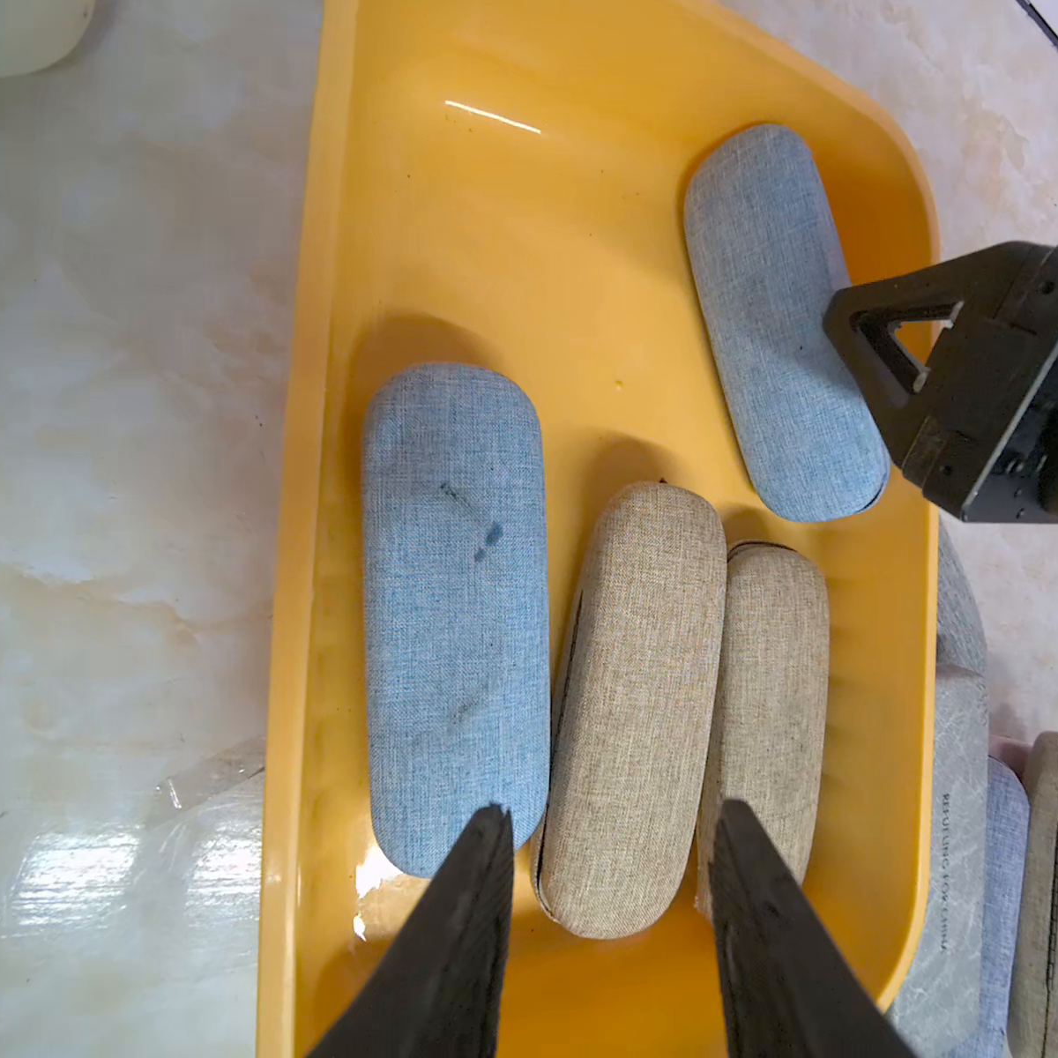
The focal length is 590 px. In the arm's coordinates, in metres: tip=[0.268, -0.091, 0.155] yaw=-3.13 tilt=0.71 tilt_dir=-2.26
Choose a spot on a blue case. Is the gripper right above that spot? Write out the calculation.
Blue case: at (453, 453)
Going straight down, the gripper lands at: (444, 701)
Offset right in the picture ≈ 0.002 m
Offset up in the picture ≈ 0.072 m
Picture right, in the arm's axes = (cos(yaw), sin(yaw)) = (cos(-3.13), sin(-3.13)) = (-1.000, -0.012)
Picture up, in the arm's axes = (-sin(yaw), cos(yaw)) = (0.012, -1.000)
Move = offset right * picture right + offset up * picture up = 0.002 * (-1.000, -0.012) + 0.072 * (0.012, -1.000) = (-0.001, -0.072) m
Goal = tip + move = (0.268, -0.091) + (-0.001, -0.072) = (0.267, -0.163) m
Length of the move = sqrt((-0.001)^2 + (-0.072)^2) = 0.072 m
Lined up (within 0.02 m)? 0.072 >= 0.02, so no
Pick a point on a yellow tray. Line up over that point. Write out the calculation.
Yellow tray: at (518, 126)
Going straight down, the gripper lands at: (444, 701)
Offset right in the picture ≈ 0.033 m
Offset up in the picture ≈ 0.200 m
Picture right, in the arm's axes = (cos(yaw), sin(yaw)) = (cos(-3.13), sin(-3.13)) = (-1.000, -0.012)
Picture up, in the arm's axes = (-sin(yaw), cos(yaw)) = (0.012, -1.000)
Move = offset right * picture right + offset up * picture up = 0.033 * (-1.000, -0.012) + 0.200 * (0.012, -1.000) = (-0.031, -0.200) m
Goal = tip + move = (0.268, -0.091) + (-0.031, -0.200) = (0.237, -0.291) m
Length of the move = sqrt((-0.031)^2 + (-0.200)^2) = 0.202 m
Already lined up (within 0.02 m)? 0.202 >= 0.02, so no
